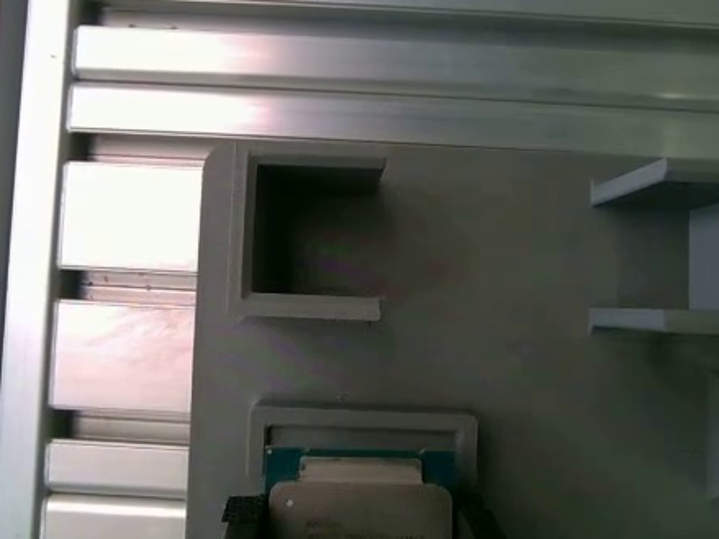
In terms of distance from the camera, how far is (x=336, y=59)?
0.621 ft

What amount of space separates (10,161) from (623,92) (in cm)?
18.0

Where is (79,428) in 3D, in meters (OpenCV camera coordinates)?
(-0.081, 0.046, 0.184)

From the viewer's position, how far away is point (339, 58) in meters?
0.189

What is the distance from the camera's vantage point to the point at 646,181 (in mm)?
153

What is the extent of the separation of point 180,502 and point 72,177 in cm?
9.8

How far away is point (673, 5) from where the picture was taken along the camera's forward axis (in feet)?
0.636

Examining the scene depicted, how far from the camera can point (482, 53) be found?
0.629ft

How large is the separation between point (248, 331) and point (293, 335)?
0.041ft

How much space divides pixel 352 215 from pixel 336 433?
0.058m

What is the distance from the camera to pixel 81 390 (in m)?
0.181

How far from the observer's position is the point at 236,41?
0.188 metres

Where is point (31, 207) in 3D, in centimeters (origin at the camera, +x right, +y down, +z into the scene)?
(-9.5, -1.8, 18.2)

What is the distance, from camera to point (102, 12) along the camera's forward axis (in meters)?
0.189

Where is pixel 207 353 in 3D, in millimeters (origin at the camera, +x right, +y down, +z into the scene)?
(-42, 23, 176)

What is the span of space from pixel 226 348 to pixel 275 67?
0.269 ft

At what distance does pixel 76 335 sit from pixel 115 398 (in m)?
0.022

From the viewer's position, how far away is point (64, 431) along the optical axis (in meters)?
0.184
